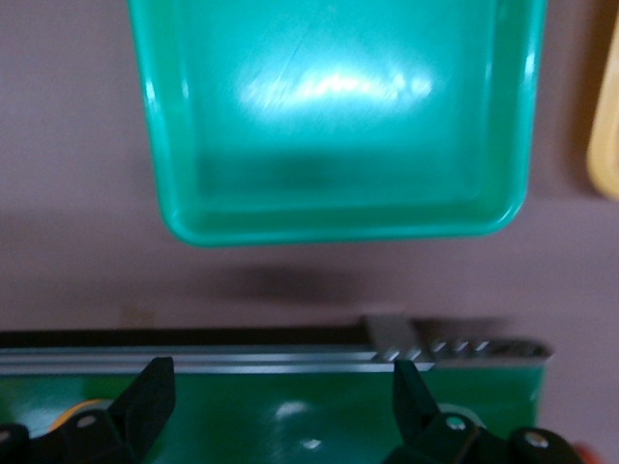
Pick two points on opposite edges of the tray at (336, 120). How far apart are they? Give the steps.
Actual span ≈ 25.2 cm
Edge pixels: (147, 123), (531, 123)
Apparent span = 531 − 147 = 384 px
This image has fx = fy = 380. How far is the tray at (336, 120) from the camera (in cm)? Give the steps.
Depth = focal length × actual span ÷ apparent span = 380 × 25.2 ÷ 384 = 24.9 cm
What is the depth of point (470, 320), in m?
0.307
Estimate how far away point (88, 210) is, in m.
0.287
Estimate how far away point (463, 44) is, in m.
0.252
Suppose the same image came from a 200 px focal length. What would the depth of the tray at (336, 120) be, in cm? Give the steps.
Depth = focal length × actual span ÷ apparent span = 200 × 25.2 ÷ 384 = 13.1 cm
